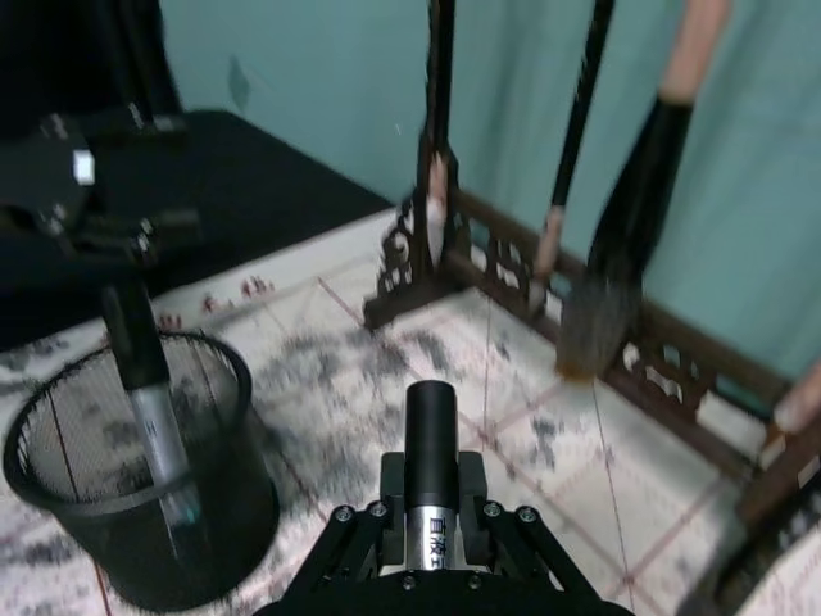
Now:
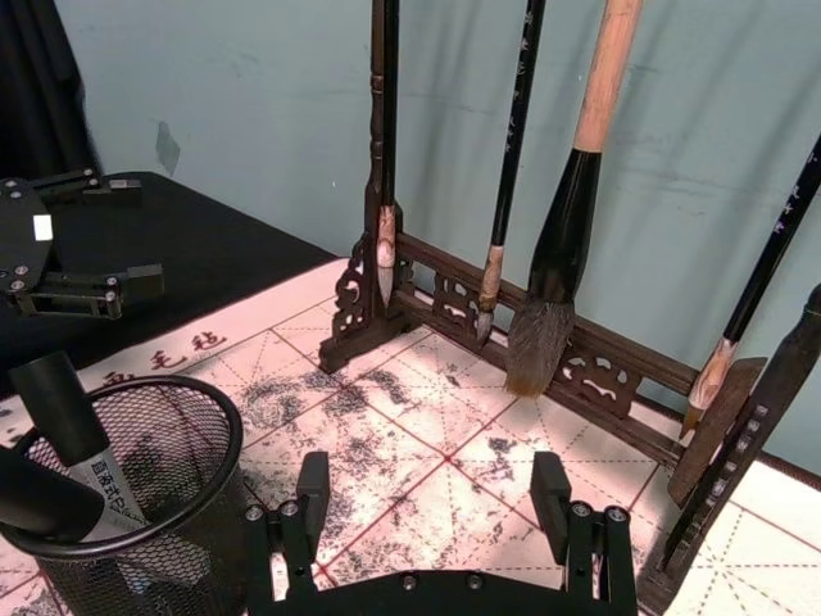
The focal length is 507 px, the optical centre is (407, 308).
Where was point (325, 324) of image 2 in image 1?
[373, 278]
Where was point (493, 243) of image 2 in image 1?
[553, 204]
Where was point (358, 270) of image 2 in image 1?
[408, 225]
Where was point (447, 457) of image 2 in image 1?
[483, 436]
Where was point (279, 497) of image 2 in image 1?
[303, 457]
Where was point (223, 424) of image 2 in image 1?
[234, 383]
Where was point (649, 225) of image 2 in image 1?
[754, 191]
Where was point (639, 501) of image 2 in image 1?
[699, 513]
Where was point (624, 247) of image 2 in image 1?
[718, 215]
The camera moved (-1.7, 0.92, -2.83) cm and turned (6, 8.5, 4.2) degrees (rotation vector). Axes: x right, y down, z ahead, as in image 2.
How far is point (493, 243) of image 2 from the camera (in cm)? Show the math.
In image 1: (553, 204)
Lens distortion: small
Corrected for the turn = (553, 204) rotated by (-6, -8.5, -4.2) degrees = (467, 253)
Shift in x = 467 - 493 = -26 px
Pixels from centre = 467 - 407 = 60 px
Depth = (focal length · move right - pixels from centre · move ahead) / shift = (507 · (-1.7) - 60 · (-2.83)) / (-26) = (-861.9 - (-169.8)) / (-26) = -692.1 / (-26) = 26.6 cm
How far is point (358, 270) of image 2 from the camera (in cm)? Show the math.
In image 1: (408, 225)
Lens distortion: small
Corrected for the turn = (408, 225) rotated by (-6, -8.5, -4.2) degrees = (329, 281)
Shift in x = 329 - 358 = -29 px
Pixels from centre = 329 - 407 = -78 px
Depth = (focal length · move right - pixels from centre · move ahead) / shift = (507 · (-1.7) - (-78) · (-2.83)) / (-29) = (-861.9 - 220.74) / (-29) = -1082.64 / (-29) = 37.3 cm
